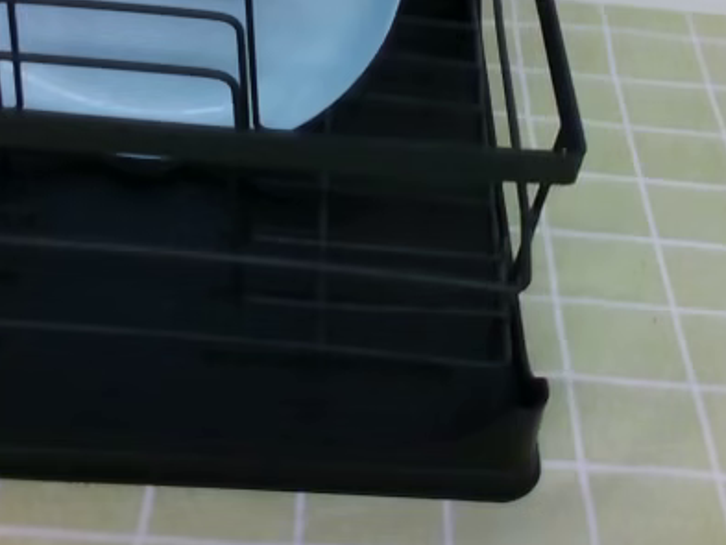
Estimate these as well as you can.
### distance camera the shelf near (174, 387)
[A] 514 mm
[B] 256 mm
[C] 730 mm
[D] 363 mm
D

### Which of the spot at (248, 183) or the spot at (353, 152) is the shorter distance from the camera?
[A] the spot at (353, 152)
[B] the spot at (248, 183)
A

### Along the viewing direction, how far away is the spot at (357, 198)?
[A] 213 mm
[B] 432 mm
B

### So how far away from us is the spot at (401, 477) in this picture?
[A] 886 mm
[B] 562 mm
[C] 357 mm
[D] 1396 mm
C

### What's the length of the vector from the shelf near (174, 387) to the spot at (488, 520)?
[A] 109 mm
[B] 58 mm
A

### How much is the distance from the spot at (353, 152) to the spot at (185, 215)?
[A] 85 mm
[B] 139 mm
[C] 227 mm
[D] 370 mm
B

